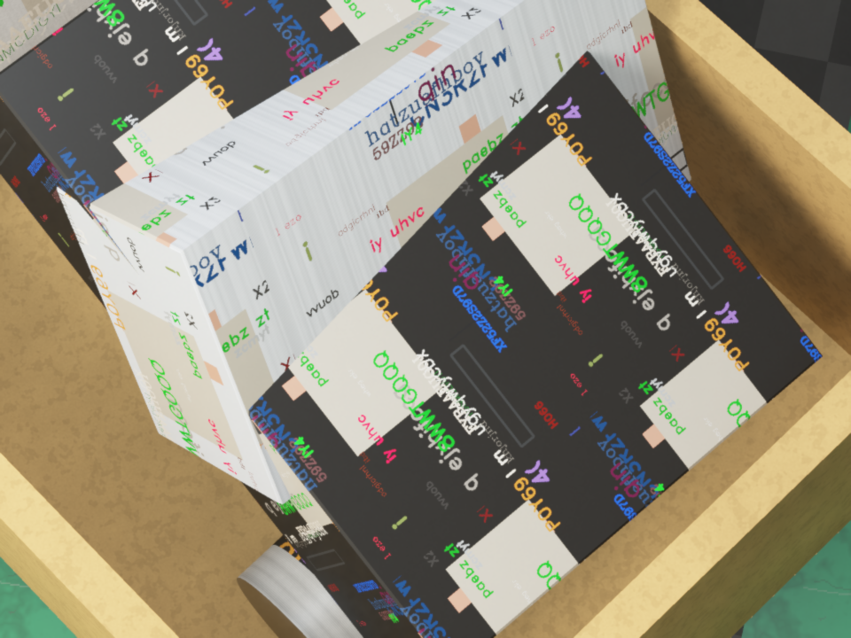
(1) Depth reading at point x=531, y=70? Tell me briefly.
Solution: It's 0.86 m away.
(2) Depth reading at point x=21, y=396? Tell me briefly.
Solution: It's 1.00 m away.
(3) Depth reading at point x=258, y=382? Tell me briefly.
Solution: It's 0.83 m away.
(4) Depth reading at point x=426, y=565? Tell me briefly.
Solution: It's 0.84 m away.
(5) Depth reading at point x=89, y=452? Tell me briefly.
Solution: It's 0.99 m away.
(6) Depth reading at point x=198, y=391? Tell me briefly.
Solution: It's 0.85 m away.
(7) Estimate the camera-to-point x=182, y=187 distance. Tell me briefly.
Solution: I'd estimate 0.82 m.
